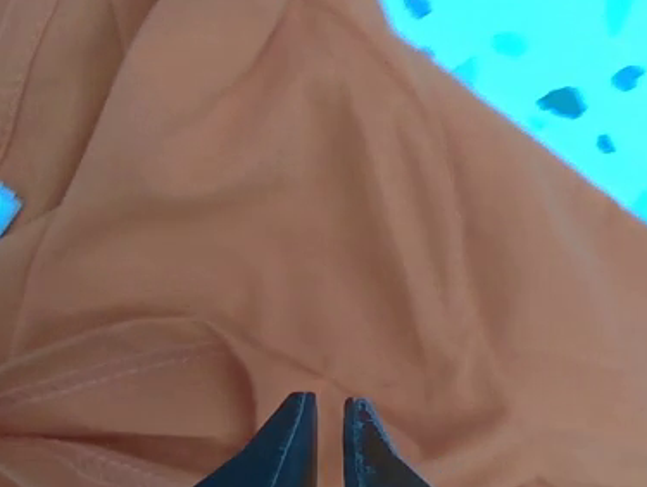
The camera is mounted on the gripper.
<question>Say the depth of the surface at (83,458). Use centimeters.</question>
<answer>around 18.6 centimeters</answer>
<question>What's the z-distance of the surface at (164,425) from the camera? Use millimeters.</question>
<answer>around 195 millimeters</answer>
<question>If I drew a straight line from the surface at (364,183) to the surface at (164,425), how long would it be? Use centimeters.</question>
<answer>around 9.1 centimeters</answer>
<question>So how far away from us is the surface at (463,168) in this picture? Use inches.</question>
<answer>around 8.2 inches</answer>
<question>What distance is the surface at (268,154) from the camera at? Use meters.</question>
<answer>around 0.191 meters</answer>
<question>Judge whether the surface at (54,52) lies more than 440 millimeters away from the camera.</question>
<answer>no</answer>
